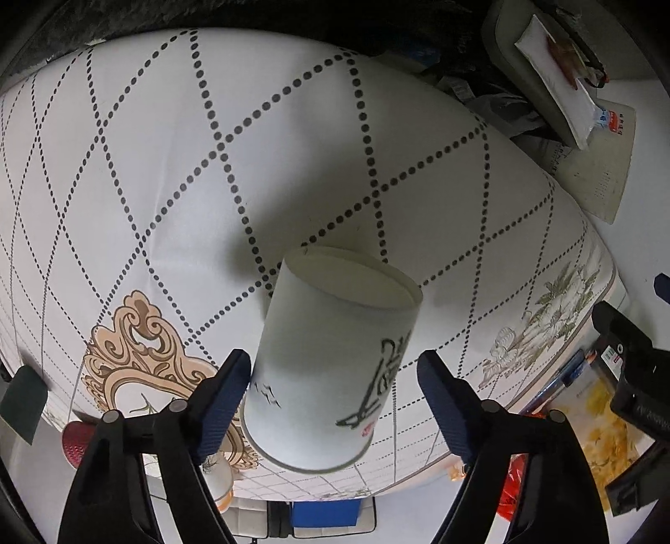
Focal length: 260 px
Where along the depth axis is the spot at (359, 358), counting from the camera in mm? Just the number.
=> 86
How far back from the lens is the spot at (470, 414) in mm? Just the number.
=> 70
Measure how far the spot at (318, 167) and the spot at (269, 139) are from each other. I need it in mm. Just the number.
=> 25
